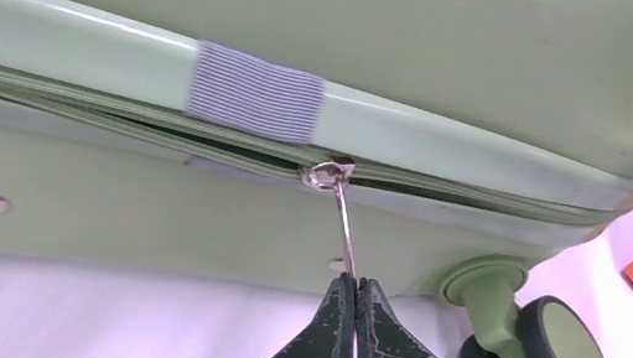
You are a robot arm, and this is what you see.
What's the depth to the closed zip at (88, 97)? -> About 135 mm
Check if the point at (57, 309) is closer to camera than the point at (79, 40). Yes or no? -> No
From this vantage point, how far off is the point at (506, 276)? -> About 237 mm
